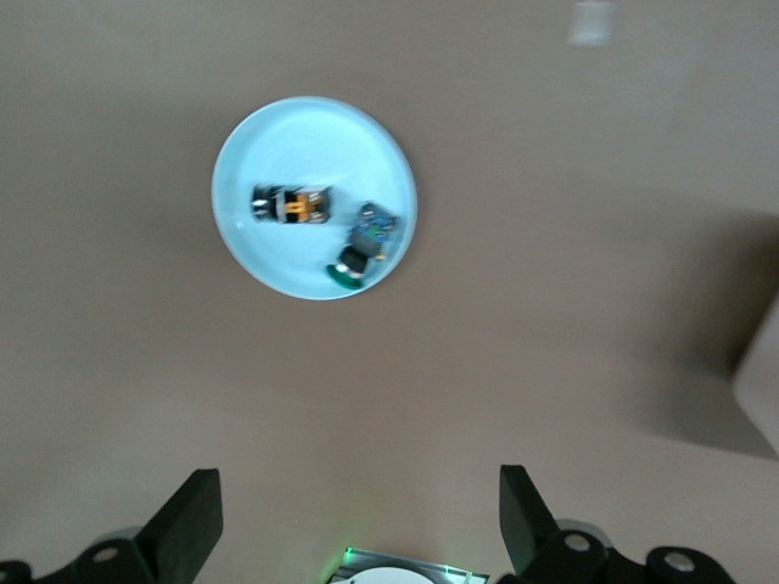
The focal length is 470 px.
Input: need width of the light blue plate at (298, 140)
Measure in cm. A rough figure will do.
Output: Probably around 19 centimeters.
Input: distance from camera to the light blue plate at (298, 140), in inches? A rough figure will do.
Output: I'd estimate 17 inches.
